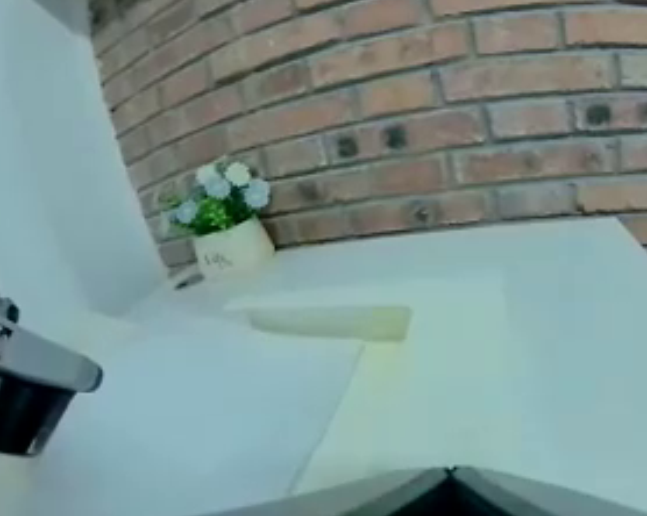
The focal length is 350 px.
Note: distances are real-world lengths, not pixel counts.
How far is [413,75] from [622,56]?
0.934 feet

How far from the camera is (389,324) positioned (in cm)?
25.4

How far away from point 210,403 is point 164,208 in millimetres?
394

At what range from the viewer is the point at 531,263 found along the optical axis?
1.108 ft

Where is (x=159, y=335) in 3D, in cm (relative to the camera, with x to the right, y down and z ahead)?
(-22.3, 9.8, 48.2)

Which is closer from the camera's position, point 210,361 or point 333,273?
point 210,361

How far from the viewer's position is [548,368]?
7.68 inches

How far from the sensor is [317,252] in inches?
23.52

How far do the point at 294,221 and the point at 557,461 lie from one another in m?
0.555

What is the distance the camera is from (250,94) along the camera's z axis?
58.1 centimetres

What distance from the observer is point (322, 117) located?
0.541 m

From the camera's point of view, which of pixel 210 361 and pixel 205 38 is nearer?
pixel 210 361

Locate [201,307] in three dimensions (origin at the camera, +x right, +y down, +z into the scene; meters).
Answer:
(-0.177, 0.069, 0.528)

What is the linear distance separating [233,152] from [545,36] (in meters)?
0.514

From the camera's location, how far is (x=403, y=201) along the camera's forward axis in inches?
21.01

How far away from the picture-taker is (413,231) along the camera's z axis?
0.546 meters

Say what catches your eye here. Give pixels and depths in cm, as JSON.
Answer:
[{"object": "sheet", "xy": [166, 403], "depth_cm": 31.9}]

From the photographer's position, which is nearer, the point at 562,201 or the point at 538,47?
the point at 538,47
